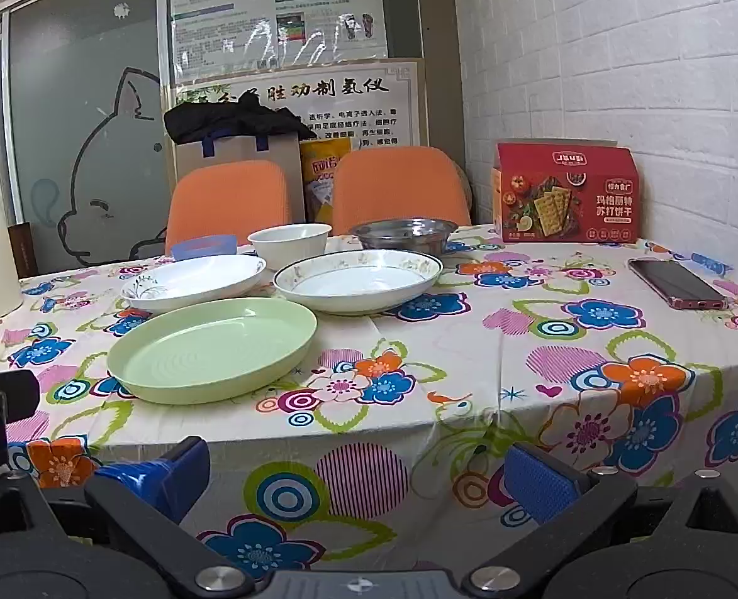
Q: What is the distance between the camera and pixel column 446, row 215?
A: It's roughly 1260 mm from the lens.
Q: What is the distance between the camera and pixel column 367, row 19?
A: It's roughly 1491 mm from the lens.
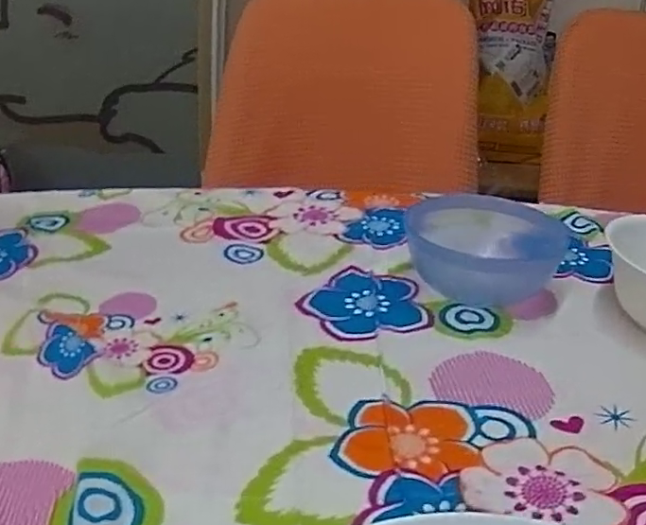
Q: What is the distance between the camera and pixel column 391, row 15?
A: It's roughly 938 mm from the lens.
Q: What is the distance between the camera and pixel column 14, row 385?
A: It's roughly 342 mm from the lens.
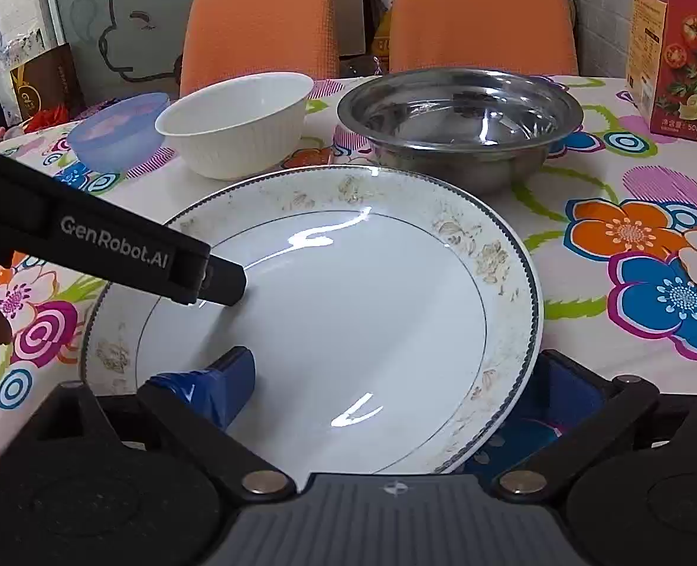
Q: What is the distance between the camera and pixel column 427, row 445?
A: It's roughly 122 mm from the lens.
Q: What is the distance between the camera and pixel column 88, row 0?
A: It's roughly 1214 mm from the lens.
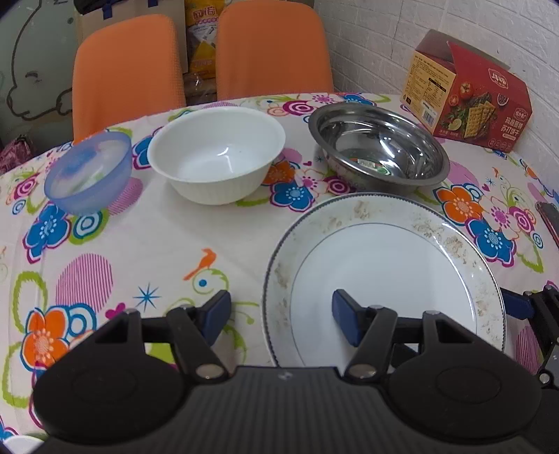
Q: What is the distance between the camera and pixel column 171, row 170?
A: It's roughly 209 mm from the lens.
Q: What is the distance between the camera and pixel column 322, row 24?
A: It's roughly 649 mm from the lens.
